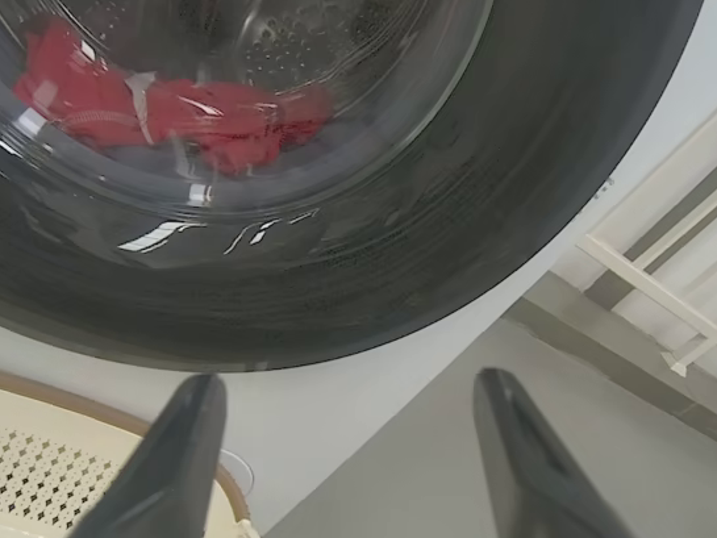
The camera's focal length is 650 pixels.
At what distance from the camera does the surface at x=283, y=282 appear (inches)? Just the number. 15.8
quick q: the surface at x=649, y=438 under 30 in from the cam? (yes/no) no
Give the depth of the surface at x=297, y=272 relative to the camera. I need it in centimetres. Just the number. 40.1
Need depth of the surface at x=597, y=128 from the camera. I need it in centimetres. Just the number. 34.8
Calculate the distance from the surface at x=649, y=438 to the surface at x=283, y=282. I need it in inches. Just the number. 57.6
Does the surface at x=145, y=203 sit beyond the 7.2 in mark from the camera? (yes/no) yes
